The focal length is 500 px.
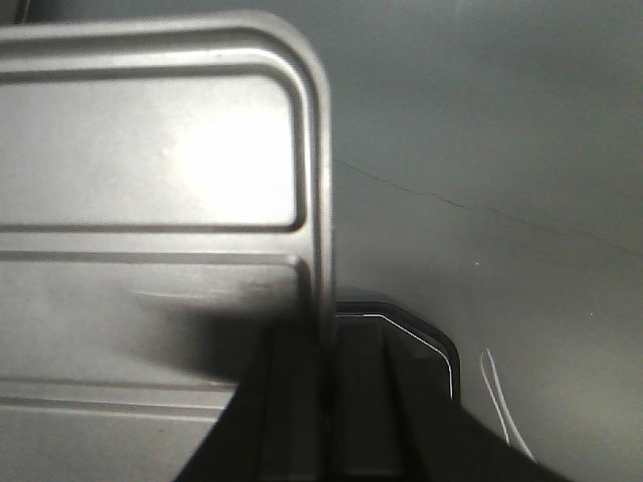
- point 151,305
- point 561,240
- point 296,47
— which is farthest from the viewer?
point 561,240

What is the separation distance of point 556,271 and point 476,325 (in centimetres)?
17.6

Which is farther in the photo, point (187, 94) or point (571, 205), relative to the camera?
point (571, 205)

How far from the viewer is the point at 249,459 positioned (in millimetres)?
68

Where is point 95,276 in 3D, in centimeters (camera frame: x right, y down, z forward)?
(-5.7, 1.3, 12.8)

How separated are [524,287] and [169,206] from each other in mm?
899

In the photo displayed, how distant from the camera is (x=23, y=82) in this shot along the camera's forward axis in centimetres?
11.6

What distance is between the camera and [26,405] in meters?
0.138

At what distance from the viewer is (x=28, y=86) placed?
0.116m

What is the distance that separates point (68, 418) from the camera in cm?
13.7

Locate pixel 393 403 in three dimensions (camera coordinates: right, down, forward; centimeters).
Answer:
(1.2, 3.0, 8.4)

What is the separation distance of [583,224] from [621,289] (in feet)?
0.539

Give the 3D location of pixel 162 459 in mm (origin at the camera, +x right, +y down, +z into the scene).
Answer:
(-43, 64, 136)

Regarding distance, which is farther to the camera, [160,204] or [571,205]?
[571,205]

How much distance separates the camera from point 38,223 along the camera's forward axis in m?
0.125

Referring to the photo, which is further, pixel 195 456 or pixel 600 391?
pixel 600 391

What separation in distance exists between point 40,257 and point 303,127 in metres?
0.076

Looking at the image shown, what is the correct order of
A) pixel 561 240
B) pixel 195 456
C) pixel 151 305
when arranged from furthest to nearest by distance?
pixel 561 240 > pixel 151 305 > pixel 195 456

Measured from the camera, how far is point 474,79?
3.079 ft

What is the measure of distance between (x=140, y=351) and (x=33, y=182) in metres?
0.050

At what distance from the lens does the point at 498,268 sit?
2.918 ft

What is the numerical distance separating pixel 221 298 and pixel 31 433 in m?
0.070

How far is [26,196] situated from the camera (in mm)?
123
